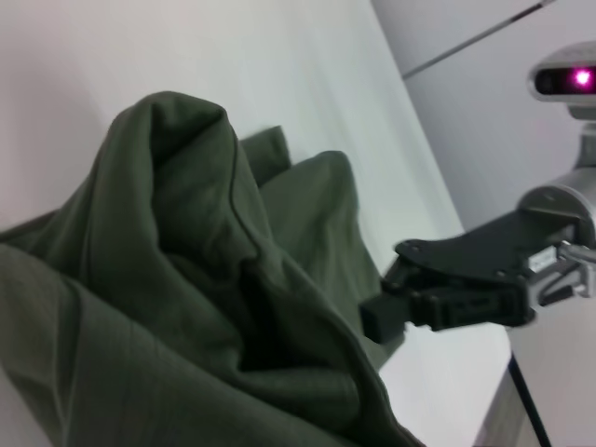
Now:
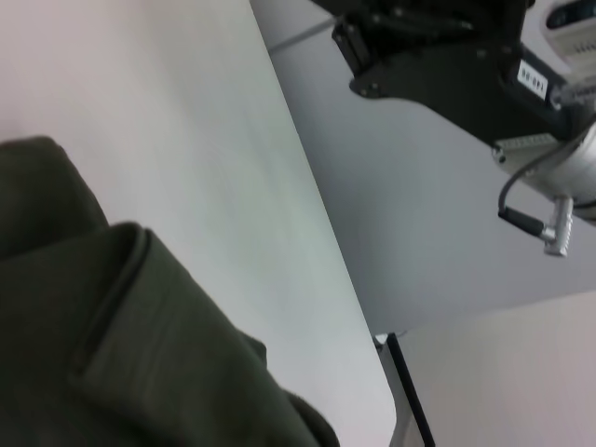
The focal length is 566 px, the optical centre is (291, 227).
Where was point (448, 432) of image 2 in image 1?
[564, 429]
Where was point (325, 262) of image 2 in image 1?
[450, 227]
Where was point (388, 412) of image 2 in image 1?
[504, 340]
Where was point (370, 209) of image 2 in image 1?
[482, 190]
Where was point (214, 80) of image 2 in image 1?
[372, 102]
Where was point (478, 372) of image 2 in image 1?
[592, 369]
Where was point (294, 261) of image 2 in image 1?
[430, 223]
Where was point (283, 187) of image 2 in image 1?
[418, 173]
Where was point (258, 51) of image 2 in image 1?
[395, 80]
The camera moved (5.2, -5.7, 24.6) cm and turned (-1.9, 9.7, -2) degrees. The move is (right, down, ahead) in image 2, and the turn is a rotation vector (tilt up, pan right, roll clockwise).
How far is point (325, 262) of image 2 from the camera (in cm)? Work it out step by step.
In image 1: (450, 227)
Lens distortion: small
With the camera's turn undone = (450, 227) rotated by (1.9, -9.7, 2) degrees = (351, 212)
Shift in y = 212 - 262 = -50 px
Pixels from centre = 212 - 227 = -15 px
Depth = (focal length · move down - pixels from centre · move ahead) / shift = (566 · (-5.7) - (-15) · 24.6) / (-50) = (-3226.2 - (-369)) / (-50) = -2857.2 / (-50) = 57.1 cm
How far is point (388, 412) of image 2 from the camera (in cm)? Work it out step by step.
In image 1: (504, 340)
Lens distortion: small
With the camera's turn undone = (504, 340) rotated by (1.9, -9.7, 2) degrees = (396, 321)
Shift in y = 321 - 412 = -91 px
Pixels from centre = 321 - 227 = 94 px
Depth = (focal length · move down - pixels from centre · move ahead) / shift = (566 · (-5.7) - 94 · 24.6) / (-91) = (-3226.2 - 2312.4) / (-91) = -5538.6 / (-91) = 60.9 cm
